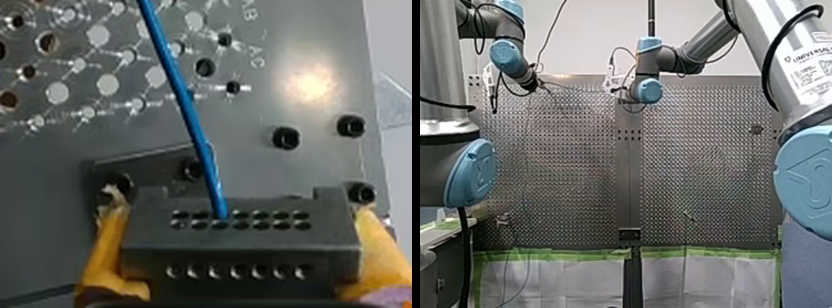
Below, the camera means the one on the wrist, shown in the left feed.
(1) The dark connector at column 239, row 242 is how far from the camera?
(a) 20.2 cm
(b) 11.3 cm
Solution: (b) 11.3 cm
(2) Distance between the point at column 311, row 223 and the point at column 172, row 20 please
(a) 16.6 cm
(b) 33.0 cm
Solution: (a) 16.6 cm
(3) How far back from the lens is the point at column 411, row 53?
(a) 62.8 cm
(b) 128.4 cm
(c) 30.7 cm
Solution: (c) 30.7 cm
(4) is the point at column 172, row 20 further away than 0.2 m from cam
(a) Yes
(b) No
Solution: (a) Yes
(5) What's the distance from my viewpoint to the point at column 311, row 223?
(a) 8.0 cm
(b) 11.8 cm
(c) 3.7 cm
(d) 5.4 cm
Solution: (b) 11.8 cm
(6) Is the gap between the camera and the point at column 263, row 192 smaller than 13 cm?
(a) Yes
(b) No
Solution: (b) No
